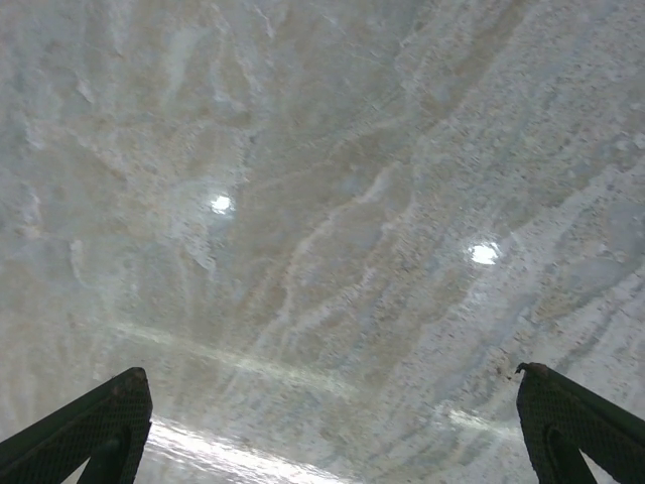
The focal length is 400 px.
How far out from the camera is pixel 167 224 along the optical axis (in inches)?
8.15

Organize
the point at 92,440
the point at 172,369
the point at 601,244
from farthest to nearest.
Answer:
the point at 172,369, the point at 601,244, the point at 92,440

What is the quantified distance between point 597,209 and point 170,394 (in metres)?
0.221

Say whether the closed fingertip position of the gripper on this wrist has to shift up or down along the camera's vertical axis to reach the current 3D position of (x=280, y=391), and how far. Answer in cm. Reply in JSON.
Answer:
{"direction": "down", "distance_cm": 3.8}

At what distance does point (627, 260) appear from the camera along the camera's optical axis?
0.543 ft

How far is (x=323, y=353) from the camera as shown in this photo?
190mm

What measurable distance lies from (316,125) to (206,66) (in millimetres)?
69

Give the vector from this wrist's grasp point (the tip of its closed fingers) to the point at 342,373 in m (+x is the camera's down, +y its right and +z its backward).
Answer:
(0.027, 0.005, -0.093)

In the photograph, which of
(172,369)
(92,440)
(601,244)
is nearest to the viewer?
(92,440)

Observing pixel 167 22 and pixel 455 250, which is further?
pixel 167 22

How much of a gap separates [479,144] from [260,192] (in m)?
0.105

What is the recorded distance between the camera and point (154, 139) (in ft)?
0.686

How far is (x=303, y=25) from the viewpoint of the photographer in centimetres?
19.4

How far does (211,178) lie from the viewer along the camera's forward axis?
0.665ft

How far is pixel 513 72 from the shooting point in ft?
0.574

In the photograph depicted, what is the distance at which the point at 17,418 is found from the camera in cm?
22.3

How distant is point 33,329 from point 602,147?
30.3 centimetres

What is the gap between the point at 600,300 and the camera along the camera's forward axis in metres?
0.167

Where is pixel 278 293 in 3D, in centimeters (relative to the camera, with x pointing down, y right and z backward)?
(2.5, -2.4, -19.5)

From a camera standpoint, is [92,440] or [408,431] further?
[408,431]

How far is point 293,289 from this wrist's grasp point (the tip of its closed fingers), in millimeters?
101

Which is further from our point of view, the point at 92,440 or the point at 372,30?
the point at 372,30

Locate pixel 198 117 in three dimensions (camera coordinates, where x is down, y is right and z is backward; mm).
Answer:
(-65, -67, -205)

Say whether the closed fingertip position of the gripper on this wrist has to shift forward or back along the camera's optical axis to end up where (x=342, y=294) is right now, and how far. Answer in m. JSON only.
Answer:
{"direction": "forward", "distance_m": 0.094}

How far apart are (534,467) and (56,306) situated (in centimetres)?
23.8

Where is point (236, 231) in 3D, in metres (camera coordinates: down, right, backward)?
(-0.006, -0.046, -0.199)

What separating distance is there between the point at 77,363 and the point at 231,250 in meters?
0.111
